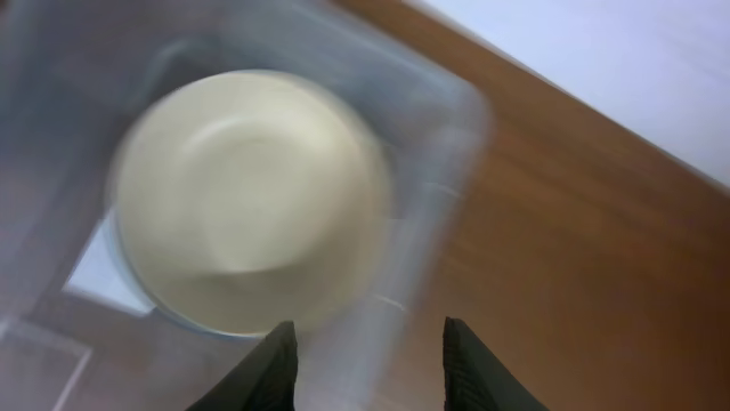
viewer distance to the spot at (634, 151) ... 44.0cm
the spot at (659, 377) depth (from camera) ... 41.4cm
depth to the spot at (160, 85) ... 33.8cm
